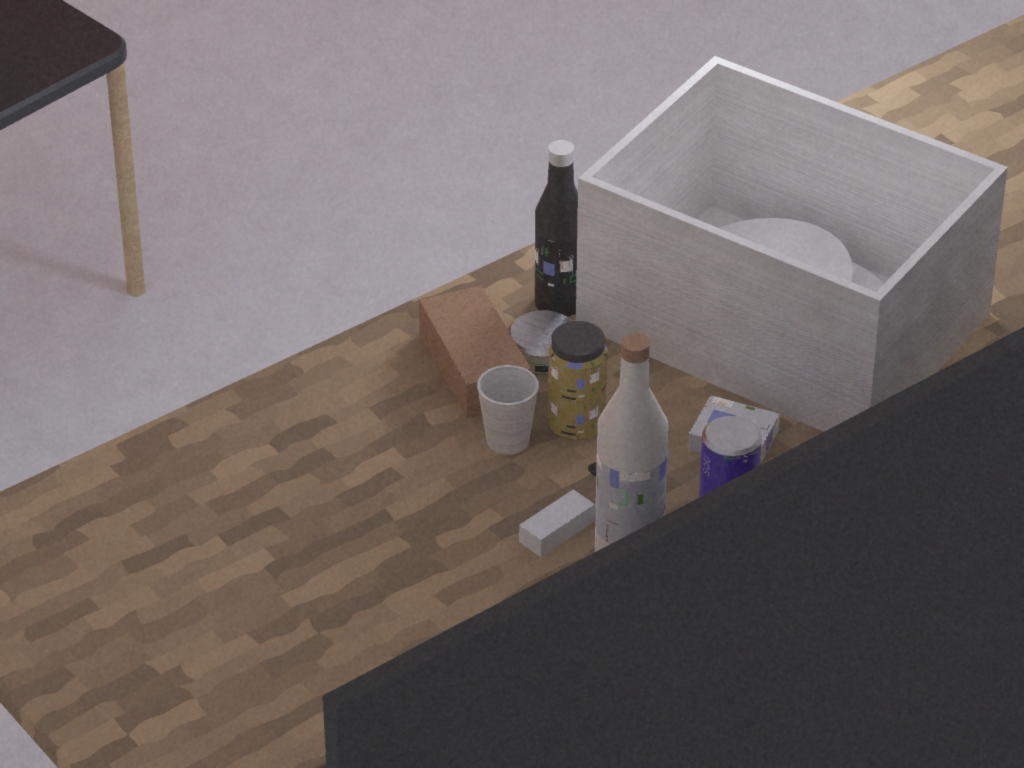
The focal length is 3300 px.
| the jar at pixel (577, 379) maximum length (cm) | 14 |
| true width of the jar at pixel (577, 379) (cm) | 6 |
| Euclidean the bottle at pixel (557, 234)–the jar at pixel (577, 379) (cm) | 23 |
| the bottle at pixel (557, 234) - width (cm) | 5 |
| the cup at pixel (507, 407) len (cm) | 10 |
